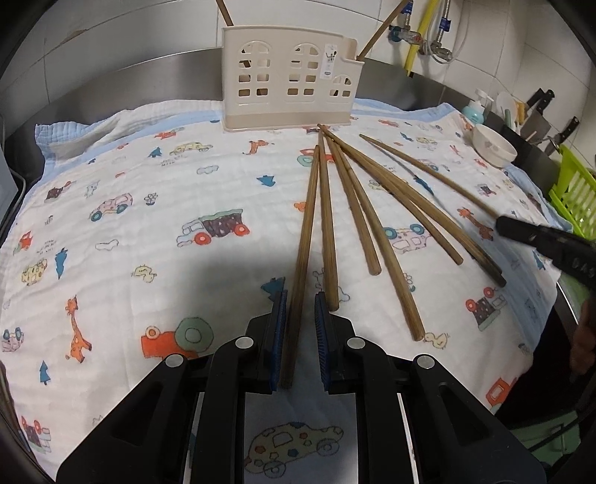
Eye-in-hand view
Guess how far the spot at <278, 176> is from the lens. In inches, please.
8 in
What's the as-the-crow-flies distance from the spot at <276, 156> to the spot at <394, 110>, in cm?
41 cm
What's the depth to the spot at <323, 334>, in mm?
88 mm
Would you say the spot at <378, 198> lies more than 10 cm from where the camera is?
yes
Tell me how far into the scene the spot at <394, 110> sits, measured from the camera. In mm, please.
458 mm
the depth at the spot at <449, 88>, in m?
0.47 m
